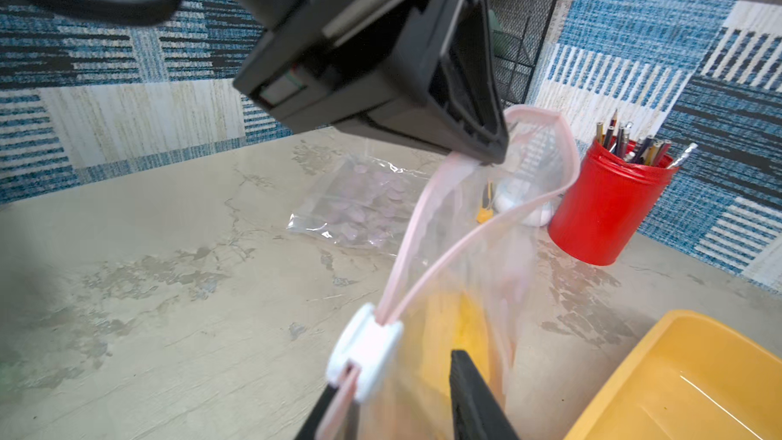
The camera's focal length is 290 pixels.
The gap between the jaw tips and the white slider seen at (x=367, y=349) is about 19 mm.
